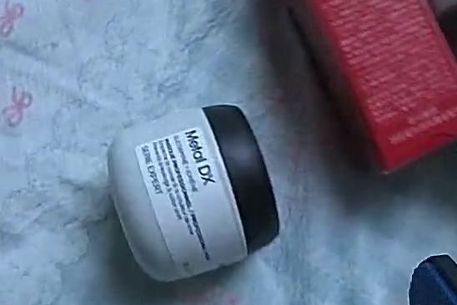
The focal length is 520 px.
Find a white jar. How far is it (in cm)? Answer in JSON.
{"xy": [193, 194], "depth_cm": 15.5}
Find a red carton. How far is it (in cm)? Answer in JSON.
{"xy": [364, 17], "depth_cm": 17.7}
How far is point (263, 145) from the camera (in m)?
0.205
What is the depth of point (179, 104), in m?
0.209
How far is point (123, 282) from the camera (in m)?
0.195
